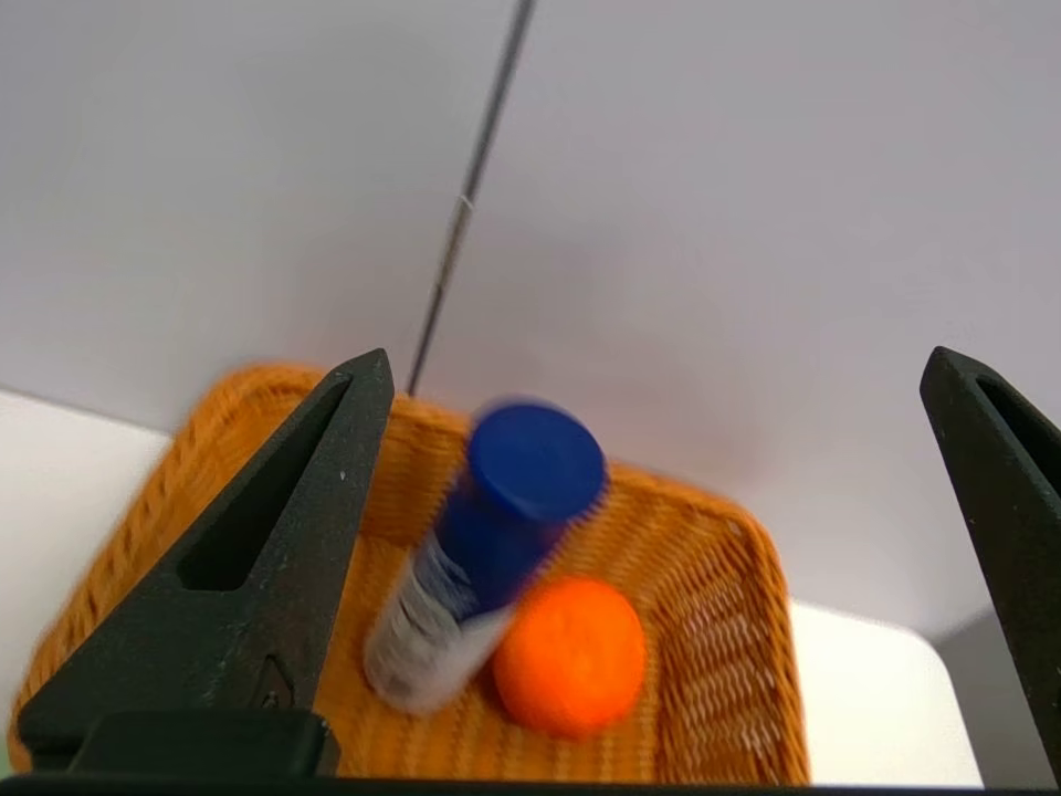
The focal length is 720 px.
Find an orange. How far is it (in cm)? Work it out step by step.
Location: (571, 655)
Opposite edges: (540, 731), (612, 586)
Size in the image = sqrt((612 - 540)^2 + (731 - 586)^2) = 162 px
True size ≈ 7.1 cm
Distance from the camera = focal length * true size / size in the image = 720 * 7.1 / 162 = 31.6 cm
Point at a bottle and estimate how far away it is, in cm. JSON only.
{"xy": [500, 520], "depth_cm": 22.9}
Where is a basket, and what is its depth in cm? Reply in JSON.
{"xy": [721, 618], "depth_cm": 39.0}
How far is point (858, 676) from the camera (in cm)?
46.8
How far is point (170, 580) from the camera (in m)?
0.072
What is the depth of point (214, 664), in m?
0.064
